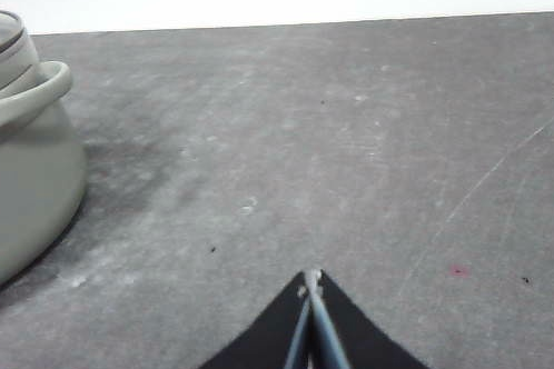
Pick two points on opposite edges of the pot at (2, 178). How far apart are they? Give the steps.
True span ≈ 17.9 cm
Edges: (16, 16), (16, 275)
Span in pixels = 275 - 16 = 259 px
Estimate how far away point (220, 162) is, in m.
0.44
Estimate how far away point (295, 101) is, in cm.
53.1
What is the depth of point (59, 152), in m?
0.34
